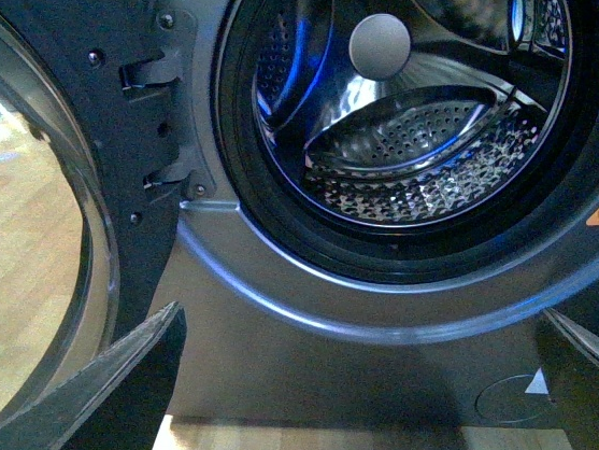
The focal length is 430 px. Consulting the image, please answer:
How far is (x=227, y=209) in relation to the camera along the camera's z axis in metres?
0.43

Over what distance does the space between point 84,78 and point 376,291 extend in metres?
0.34

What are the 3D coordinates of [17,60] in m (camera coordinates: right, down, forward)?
(-0.145, -0.085, 0.229)

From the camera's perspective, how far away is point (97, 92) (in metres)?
0.29

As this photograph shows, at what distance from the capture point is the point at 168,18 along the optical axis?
344 mm

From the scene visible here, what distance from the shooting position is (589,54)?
374mm

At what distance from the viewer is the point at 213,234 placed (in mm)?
452

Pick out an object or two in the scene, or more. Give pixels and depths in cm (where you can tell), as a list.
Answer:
- machine (328, 352): 53.8 cm
- drum (424, 168)

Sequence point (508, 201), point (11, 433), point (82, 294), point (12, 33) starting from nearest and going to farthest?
point (11, 433) → point (12, 33) → point (82, 294) → point (508, 201)

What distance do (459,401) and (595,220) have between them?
0.31m

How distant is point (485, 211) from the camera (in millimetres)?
507

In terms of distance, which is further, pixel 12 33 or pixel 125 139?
pixel 125 139

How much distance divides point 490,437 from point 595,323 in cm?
25.2

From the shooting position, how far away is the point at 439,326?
1.655ft

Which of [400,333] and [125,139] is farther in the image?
[400,333]

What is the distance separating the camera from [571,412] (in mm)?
83

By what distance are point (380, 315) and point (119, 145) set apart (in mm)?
331

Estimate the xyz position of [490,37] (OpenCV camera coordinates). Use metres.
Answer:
(0.327, -0.321, 0.728)
